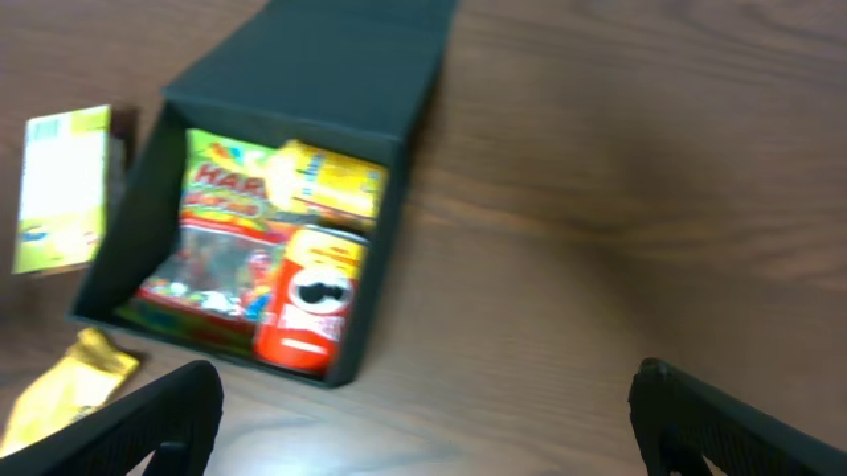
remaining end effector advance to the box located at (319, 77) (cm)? 33.6 cm
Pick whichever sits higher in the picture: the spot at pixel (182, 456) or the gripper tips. the gripper tips
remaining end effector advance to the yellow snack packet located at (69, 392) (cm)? 18.0 cm
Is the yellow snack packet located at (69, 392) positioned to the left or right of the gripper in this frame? left
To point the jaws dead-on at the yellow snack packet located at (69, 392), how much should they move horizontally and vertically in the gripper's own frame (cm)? left by 27.7 cm, down by 18.0 cm
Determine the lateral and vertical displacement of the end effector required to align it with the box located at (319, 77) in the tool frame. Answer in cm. left by 9.2 cm, up by 4.1 cm
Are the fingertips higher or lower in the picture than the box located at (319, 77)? lower
